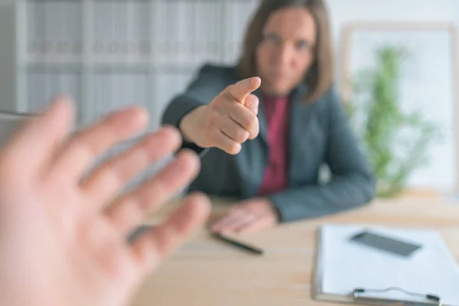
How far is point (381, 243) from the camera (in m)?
0.819
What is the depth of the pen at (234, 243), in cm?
81.2
